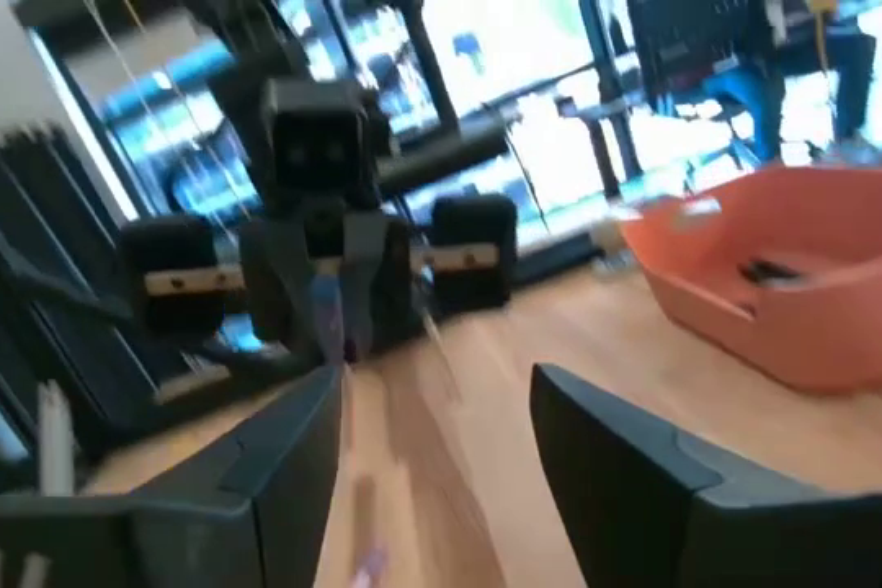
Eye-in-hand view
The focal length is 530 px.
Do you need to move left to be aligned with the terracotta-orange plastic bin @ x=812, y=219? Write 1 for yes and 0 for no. 0
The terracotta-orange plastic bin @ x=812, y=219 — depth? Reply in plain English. The camera sees the terracotta-orange plastic bin @ x=812, y=219 at a depth of 40.6cm.
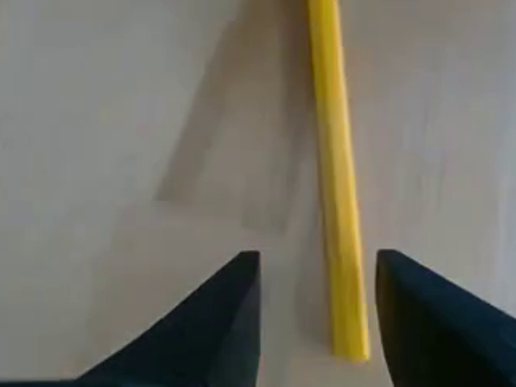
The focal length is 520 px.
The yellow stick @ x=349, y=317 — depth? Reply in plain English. The camera sees the yellow stick @ x=349, y=317 at a depth of 11.2cm.
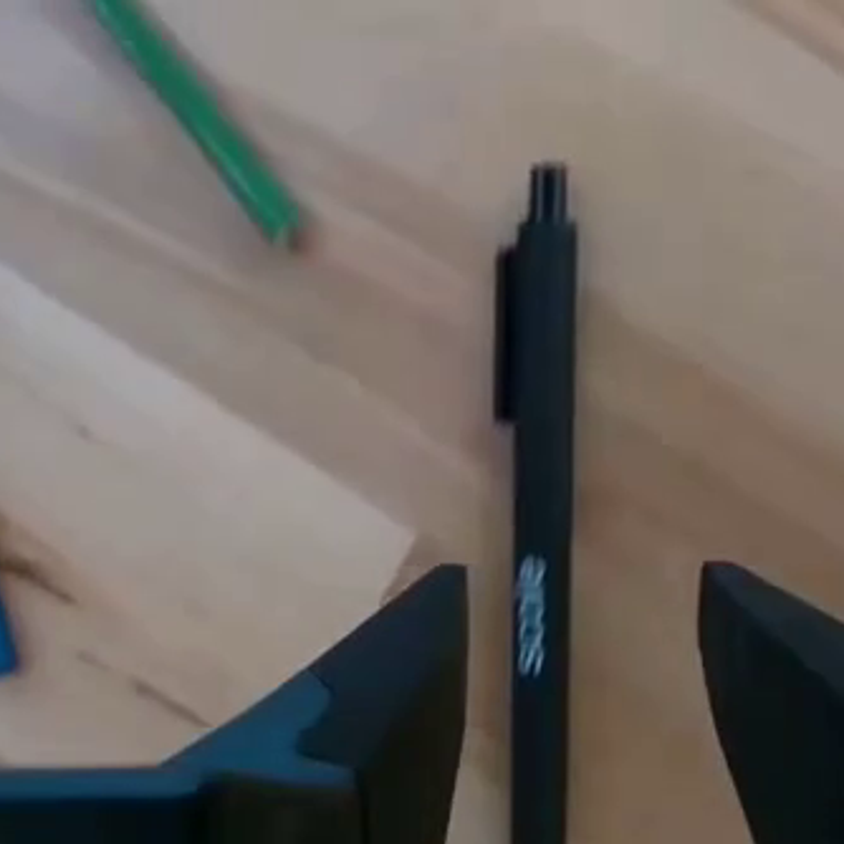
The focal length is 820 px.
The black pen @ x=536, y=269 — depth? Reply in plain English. The camera sees the black pen @ x=536, y=269 at a depth of 13.5cm.
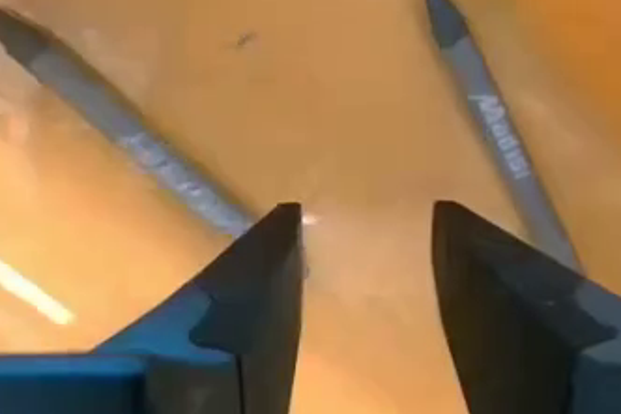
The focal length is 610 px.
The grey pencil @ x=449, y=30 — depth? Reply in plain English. The camera sees the grey pencil @ x=449, y=30 at a depth of 14.4cm.
